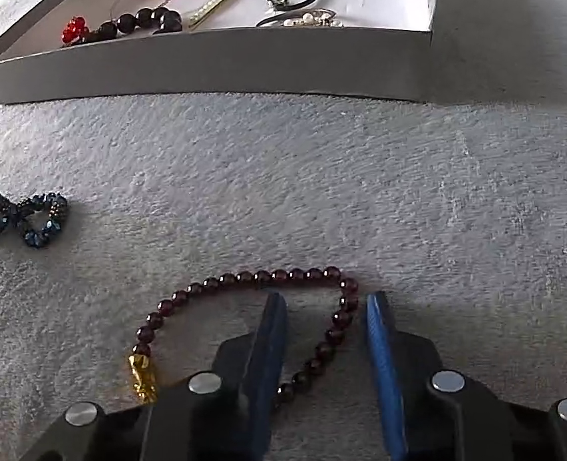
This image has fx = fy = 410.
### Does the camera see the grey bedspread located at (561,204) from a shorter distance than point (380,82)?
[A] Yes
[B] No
A

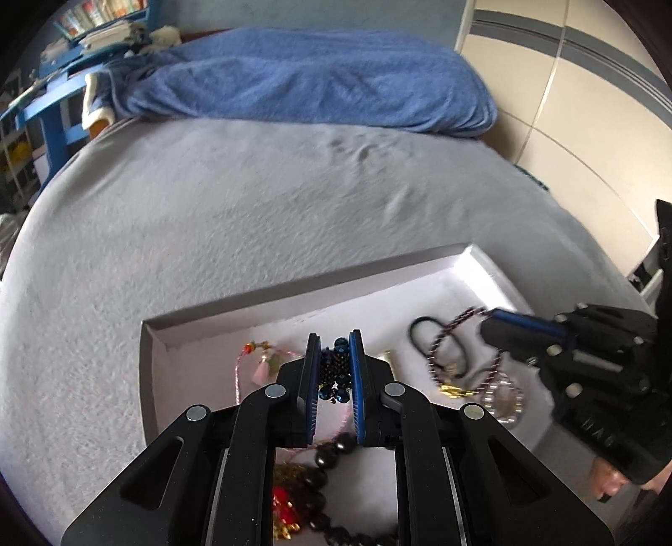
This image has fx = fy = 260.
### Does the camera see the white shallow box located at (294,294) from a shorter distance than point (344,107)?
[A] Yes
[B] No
A

